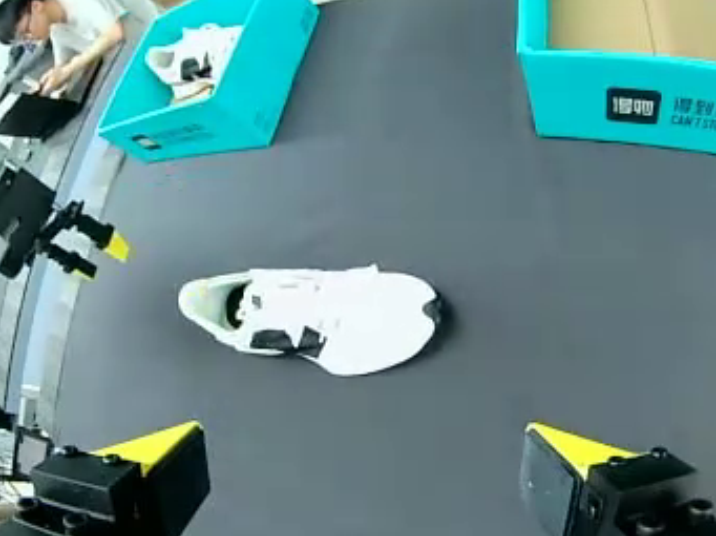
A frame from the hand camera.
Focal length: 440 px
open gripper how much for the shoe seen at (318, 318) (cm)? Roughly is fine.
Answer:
approximately 10 centimeters
